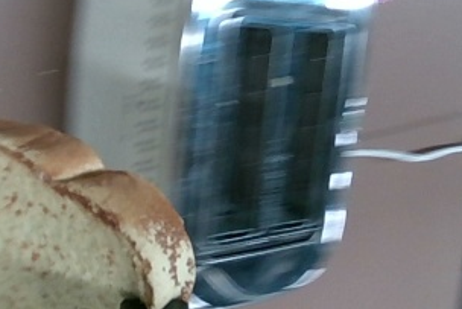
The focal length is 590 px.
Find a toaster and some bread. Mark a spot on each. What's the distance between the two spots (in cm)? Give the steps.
Toaster: at (221, 46), depth ≈ 35.3 cm
Bread: at (22, 242), depth ≈ 17.3 cm
Difference across the image ≈ 10.4 cm
Depth difference = 35.3 − 17.3 = 18.0 cm
Straight-line distance = √(difference across the image² + depth difference²) = √(10.4² + 18.0²) = 20.8 cm
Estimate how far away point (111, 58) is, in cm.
42.1
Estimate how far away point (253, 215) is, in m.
0.399
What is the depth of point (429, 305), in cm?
88.2
